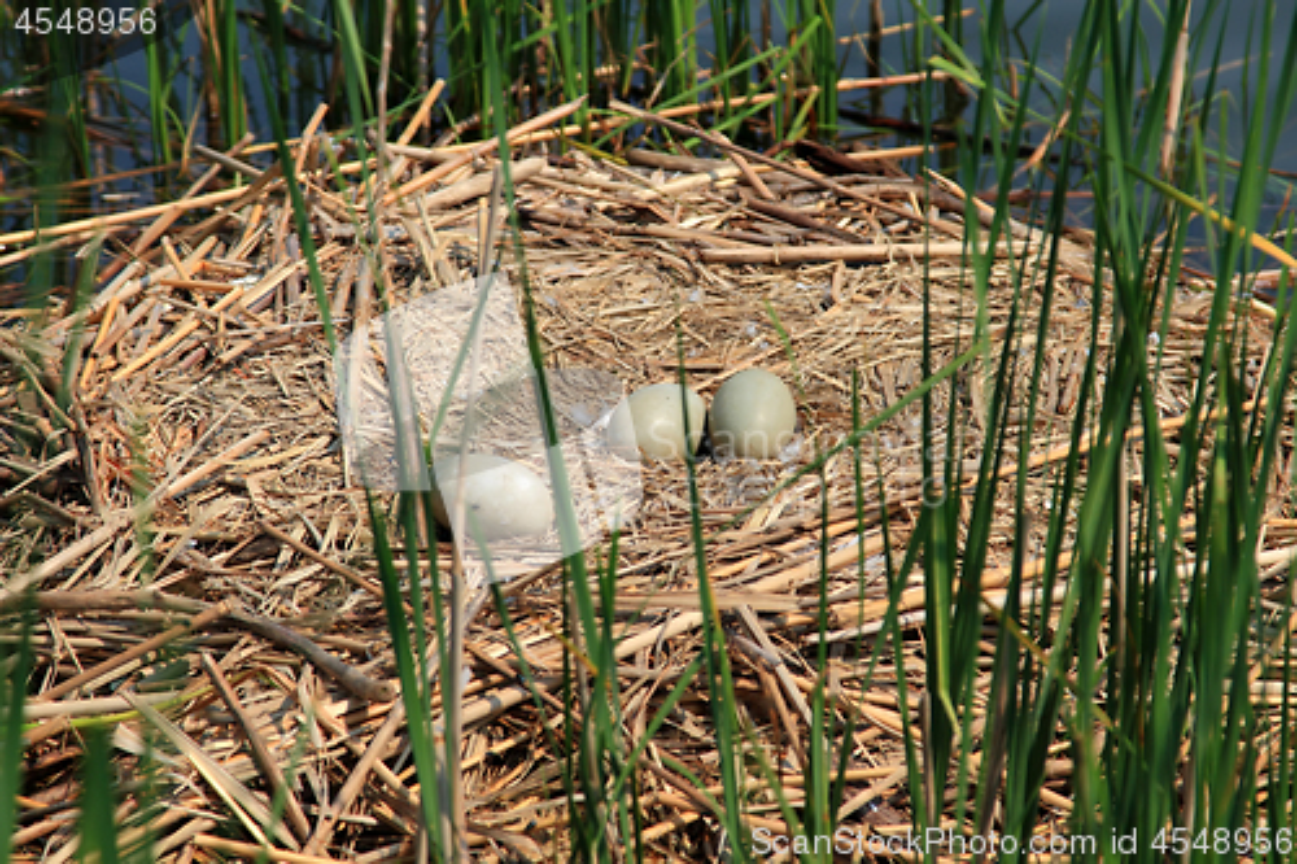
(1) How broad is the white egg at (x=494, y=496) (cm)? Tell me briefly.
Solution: Around 7 centimetres across.
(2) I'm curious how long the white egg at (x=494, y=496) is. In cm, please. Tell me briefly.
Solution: Estimated 10 centimetres.
